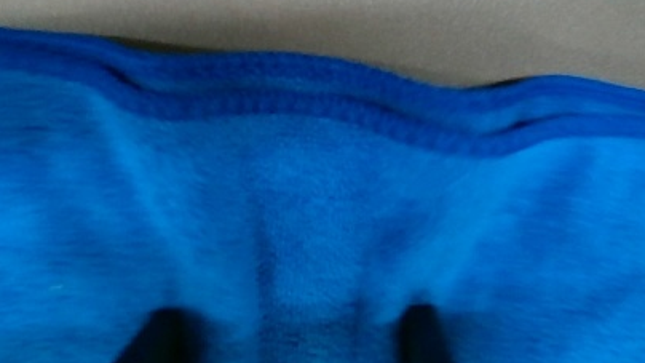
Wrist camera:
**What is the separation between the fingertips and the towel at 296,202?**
roughly 0.051 metres

